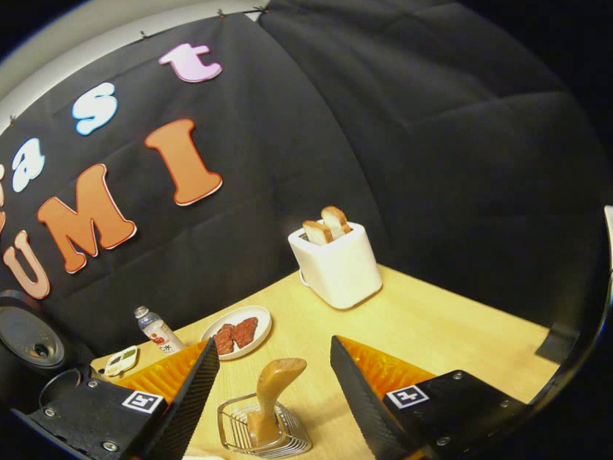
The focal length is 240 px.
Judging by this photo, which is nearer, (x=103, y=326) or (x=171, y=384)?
(x=171, y=384)

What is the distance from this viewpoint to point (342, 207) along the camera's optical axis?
0.830 metres

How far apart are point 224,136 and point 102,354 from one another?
3.667ft

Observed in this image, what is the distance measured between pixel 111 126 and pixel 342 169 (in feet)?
2.800

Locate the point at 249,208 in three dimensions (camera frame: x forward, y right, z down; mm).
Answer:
(727, -181, -78)

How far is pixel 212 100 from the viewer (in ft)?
2.079

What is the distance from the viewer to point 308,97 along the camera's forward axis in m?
0.735

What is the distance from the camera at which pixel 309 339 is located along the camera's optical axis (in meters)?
0.414

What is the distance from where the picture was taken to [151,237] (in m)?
0.618

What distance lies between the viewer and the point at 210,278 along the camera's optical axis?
0.703 m

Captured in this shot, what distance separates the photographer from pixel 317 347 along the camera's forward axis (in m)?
0.383

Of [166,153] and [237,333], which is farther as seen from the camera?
[166,153]

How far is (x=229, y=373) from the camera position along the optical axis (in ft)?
1.227

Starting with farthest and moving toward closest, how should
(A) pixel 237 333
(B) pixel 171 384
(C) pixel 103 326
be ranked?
(C) pixel 103 326, (A) pixel 237 333, (B) pixel 171 384

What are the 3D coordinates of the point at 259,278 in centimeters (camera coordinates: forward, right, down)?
(76.4, -15.8, 18.7)

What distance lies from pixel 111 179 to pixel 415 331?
0.916 metres

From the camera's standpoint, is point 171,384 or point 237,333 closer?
point 171,384

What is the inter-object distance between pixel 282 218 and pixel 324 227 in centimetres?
34.9

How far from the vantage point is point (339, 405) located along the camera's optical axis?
0.234 metres

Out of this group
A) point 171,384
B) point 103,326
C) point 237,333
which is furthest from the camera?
point 103,326

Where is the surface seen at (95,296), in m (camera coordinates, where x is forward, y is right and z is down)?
(0.540, -0.737, 0.267)

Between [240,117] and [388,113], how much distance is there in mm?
484

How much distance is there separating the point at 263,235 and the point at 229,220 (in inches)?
4.91
